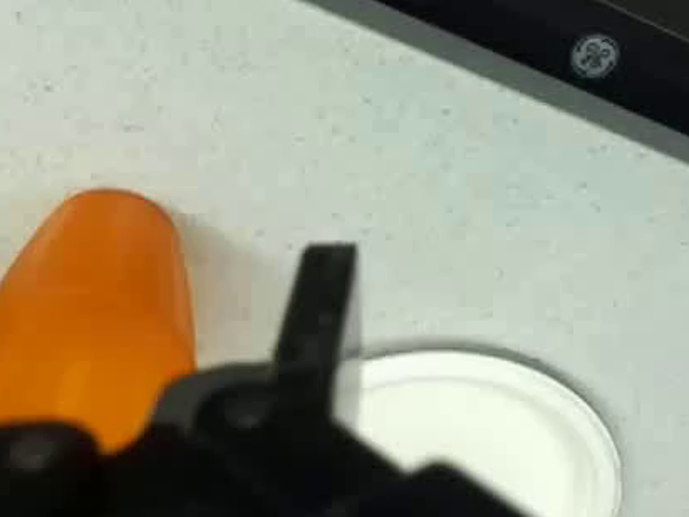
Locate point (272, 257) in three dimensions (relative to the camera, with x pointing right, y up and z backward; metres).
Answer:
(-0.028, 0.001, -0.499)

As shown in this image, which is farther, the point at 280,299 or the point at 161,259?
the point at 280,299

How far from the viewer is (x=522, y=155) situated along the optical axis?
0.47m

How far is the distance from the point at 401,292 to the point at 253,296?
0.06 m

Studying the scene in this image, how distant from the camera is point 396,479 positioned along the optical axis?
100 millimetres

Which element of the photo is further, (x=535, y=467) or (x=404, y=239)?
(x=535, y=467)

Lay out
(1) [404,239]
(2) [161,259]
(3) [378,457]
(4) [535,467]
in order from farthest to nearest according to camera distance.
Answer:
(4) [535,467], (1) [404,239], (2) [161,259], (3) [378,457]

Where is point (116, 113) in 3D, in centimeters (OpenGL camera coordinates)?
(-8.3, 5.4, -45.7)

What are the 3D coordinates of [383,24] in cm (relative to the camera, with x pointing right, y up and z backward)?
(1.4, 8.6, -44.8)

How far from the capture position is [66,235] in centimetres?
44.4

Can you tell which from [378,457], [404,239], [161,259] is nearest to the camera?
[378,457]

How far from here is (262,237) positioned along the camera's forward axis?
0.49 metres

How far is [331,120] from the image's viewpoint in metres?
0.46

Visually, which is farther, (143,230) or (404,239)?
(404,239)

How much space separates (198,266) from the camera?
0.50m

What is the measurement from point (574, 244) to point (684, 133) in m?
0.08

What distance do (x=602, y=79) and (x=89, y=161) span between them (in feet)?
0.71

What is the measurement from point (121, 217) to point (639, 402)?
0.803 ft

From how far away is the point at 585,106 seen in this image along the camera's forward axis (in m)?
0.47

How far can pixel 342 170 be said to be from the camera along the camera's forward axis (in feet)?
1.55

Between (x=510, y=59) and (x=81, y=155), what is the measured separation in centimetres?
17.9

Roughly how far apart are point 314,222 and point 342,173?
0.082ft

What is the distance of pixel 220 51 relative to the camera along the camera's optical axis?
0.44m
